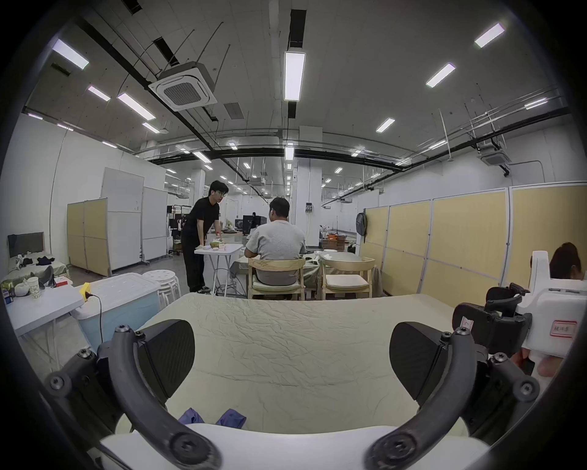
**Question:** What's the distance to the surface at <203, 309> from the camera position?
**Answer:** 0.936 metres

**Question:** Let me know how far beyond the surface at <205, 359> the surface at <213, 325> sits along the viewing direction.
**Answer:** 0.256 metres

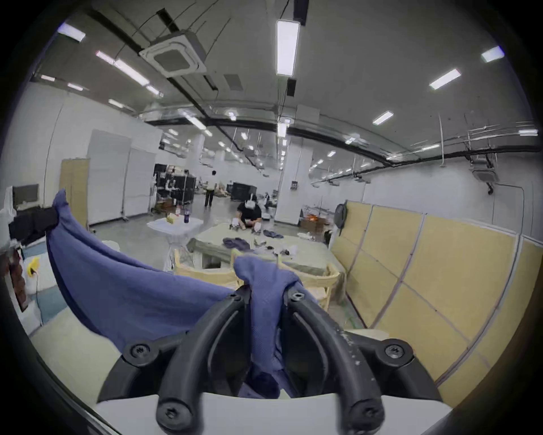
**Question:** What's the distance to the surface at <262, 234> from the camera position?
**Answer:** 2.656 metres

**Question:** Let me know how far beyond the surface at <349, 275> the surface at <318, 82> sits along the viewing direction.
**Answer:** 1.889 metres

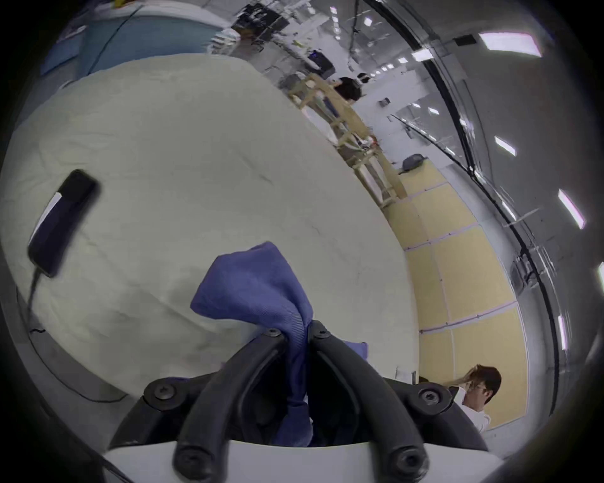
**Question:** What's the distance to the surface at <366, 95> from the camera position?
**Answer:** 4.559 metres

